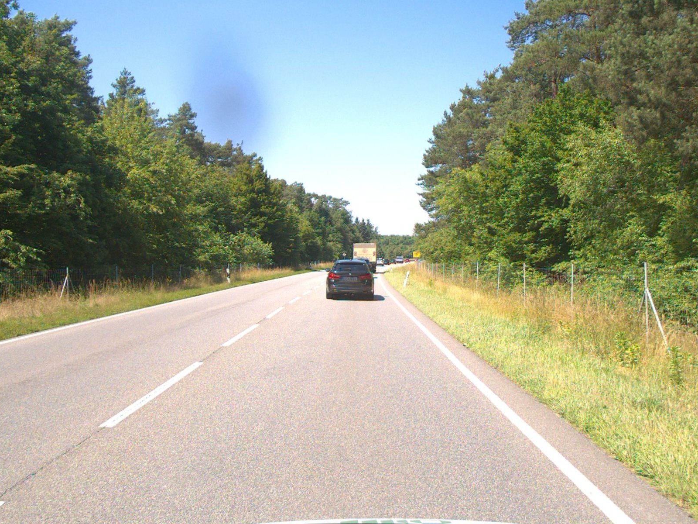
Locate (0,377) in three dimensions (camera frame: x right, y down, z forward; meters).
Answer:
(-4.49, 1.41, 9.14)

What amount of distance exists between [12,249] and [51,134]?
23.4ft

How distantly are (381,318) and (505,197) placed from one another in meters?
21.1

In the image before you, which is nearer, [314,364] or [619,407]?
[619,407]

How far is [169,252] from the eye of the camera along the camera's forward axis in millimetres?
44189

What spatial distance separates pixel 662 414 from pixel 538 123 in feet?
120

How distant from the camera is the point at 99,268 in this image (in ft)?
105

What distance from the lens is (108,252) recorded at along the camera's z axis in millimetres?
33081

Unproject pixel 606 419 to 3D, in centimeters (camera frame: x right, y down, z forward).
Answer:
(238, 138, 647)

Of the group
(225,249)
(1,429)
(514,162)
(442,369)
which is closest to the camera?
(1,429)

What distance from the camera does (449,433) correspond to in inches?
251

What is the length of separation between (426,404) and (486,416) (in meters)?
0.72

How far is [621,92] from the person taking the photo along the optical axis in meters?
22.2

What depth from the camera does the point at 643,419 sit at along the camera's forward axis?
20.9 ft

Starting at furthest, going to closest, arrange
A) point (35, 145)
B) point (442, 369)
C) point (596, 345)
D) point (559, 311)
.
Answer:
point (35, 145) > point (559, 311) > point (596, 345) > point (442, 369)

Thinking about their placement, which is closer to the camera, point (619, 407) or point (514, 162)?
point (619, 407)

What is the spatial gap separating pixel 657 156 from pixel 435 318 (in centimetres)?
961

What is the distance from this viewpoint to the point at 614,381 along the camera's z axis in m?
8.00

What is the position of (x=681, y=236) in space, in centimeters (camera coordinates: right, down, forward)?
(976, -71, 2054)

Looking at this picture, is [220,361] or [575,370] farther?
[220,361]

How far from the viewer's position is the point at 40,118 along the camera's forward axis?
95.1 feet

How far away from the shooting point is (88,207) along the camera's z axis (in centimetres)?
3145

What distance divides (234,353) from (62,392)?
3695mm
